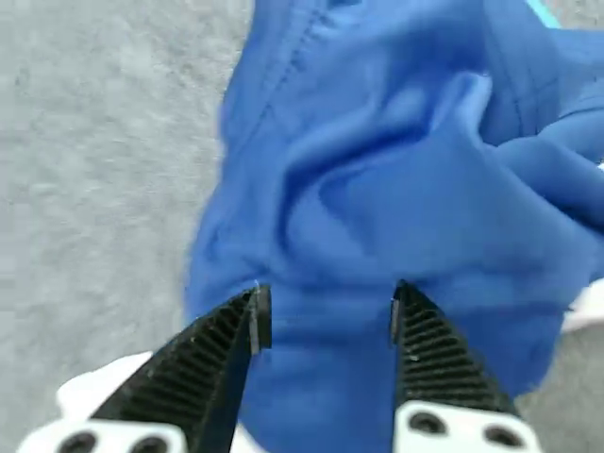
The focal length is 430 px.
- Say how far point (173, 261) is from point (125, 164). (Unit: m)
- 0.052 m
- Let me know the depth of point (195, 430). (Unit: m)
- 0.078 m
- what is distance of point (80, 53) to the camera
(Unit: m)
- 0.208 m
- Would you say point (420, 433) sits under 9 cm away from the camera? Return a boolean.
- true
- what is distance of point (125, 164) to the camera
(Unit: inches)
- 8.2 in
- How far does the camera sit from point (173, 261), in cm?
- 20.8 cm
